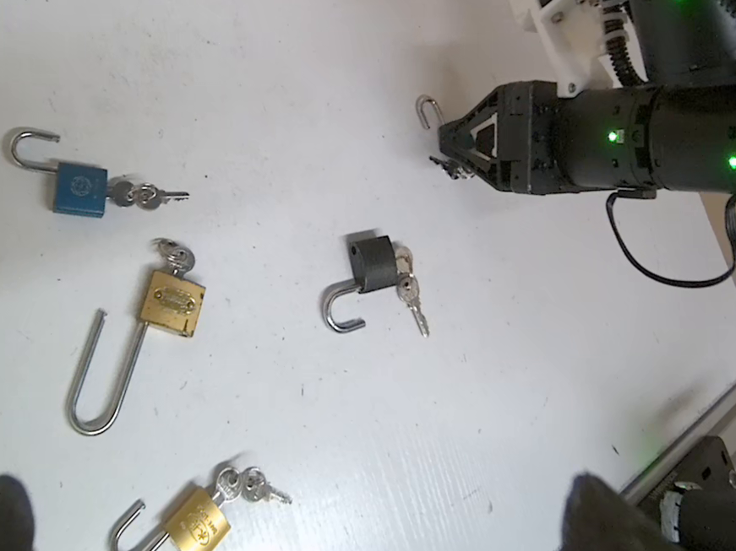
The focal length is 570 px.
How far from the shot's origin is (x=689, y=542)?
0.473 meters

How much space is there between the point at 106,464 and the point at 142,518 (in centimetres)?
3.0

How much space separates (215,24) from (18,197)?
16.0 cm

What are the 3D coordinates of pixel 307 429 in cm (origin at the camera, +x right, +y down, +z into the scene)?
(-3.7, 8.1, 33.7)

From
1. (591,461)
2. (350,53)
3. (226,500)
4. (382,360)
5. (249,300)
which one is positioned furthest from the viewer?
(591,461)

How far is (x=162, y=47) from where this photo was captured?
31.6 centimetres

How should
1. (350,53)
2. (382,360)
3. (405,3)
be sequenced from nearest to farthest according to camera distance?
(382,360), (350,53), (405,3)

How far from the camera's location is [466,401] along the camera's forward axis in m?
0.412

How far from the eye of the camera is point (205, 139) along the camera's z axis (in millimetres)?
325

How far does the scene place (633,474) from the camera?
0.501 m

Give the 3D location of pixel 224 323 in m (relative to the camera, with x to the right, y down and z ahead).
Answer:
(-0.082, 0.024, 0.316)

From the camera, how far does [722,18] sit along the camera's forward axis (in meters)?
0.256

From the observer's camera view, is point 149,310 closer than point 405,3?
Yes

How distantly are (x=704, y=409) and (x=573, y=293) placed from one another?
18.4 cm

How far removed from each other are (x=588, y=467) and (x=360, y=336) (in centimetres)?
21.9

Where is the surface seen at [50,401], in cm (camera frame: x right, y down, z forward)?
(-15.0, 5.5, 26.0)

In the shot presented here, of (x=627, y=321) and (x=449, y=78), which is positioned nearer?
(x=449, y=78)

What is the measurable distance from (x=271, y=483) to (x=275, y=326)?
0.077 meters

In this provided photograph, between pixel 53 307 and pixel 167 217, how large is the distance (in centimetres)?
7.3

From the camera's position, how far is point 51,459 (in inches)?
10.14

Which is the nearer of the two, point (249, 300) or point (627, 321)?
point (249, 300)

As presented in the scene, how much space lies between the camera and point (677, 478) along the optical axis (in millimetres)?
521

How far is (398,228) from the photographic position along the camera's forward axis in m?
0.402
